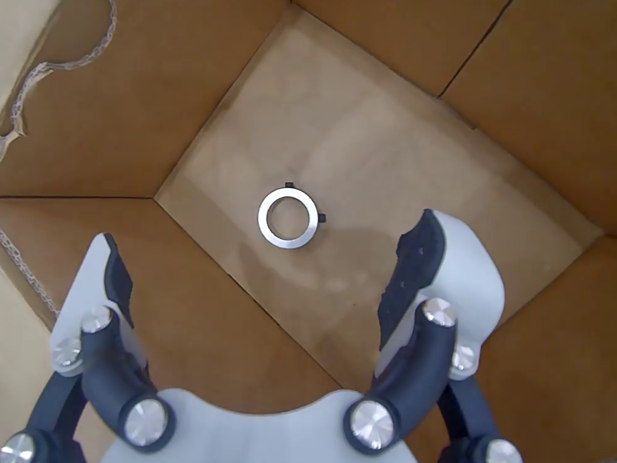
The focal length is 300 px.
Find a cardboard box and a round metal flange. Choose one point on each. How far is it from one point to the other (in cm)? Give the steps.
Cardboard box: at (139, 96), depth ≈ 19.3 cm
Round metal flange: at (288, 192), depth ≈ 23.6 cm
Difference across the image ≈ 11.7 cm
Depth difference = 23.6 - 19.3 = 4.3 cm
Straight-line distance = √(difference across the image² + depth difference²) = √(11.7² + 4.3²) = 12.5 cm
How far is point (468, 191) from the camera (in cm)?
21.0
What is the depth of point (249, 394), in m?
0.175
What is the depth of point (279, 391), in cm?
19.4
